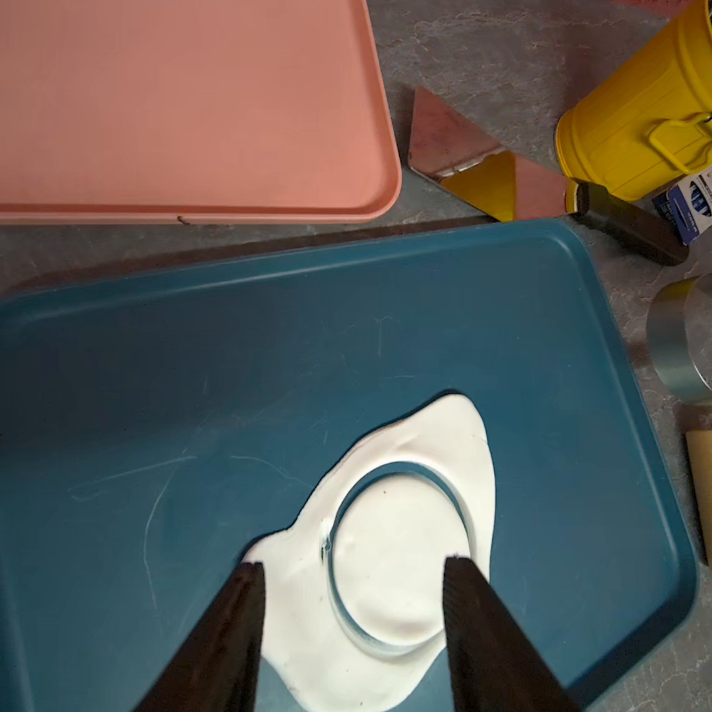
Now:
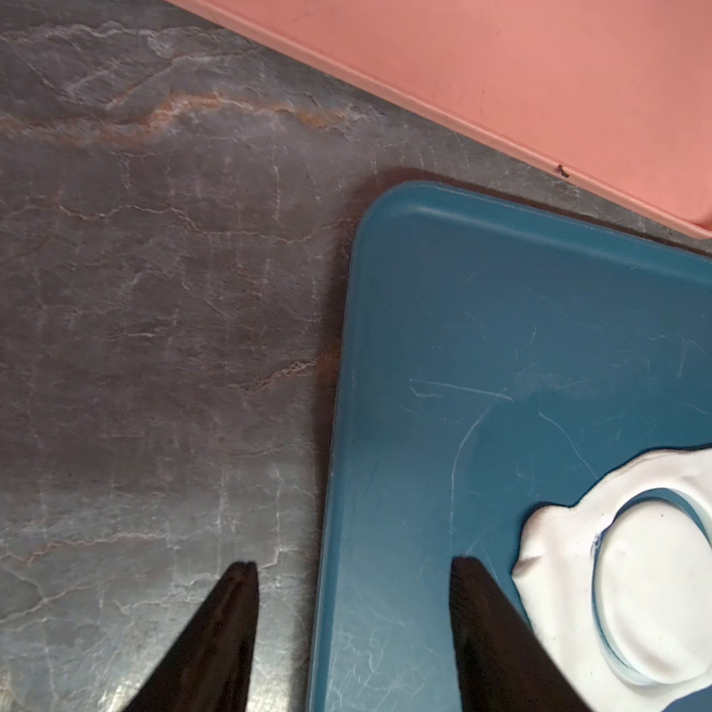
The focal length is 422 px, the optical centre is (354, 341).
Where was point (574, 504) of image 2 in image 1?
[291, 524]
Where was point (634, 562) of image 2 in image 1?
[366, 548]
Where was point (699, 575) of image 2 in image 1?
[437, 527]
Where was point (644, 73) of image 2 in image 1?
[271, 88]
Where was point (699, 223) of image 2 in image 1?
[366, 206]
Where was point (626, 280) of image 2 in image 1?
[299, 291]
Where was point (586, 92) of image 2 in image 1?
[209, 129]
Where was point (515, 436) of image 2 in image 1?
[208, 490]
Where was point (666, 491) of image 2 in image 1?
[385, 467]
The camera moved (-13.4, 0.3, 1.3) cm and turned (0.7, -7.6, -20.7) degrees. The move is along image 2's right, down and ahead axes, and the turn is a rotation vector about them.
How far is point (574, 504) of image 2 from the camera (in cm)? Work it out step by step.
In image 1: (291, 524)
Lens distortion: small, but non-square pixels can throw off triangulation
Depth by eye ≈ 19.7 cm
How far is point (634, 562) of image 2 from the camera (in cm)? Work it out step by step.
In image 1: (366, 548)
Lens distortion: small, but non-square pixels can throw off triangulation
Depth by eye ≈ 19.8 cm
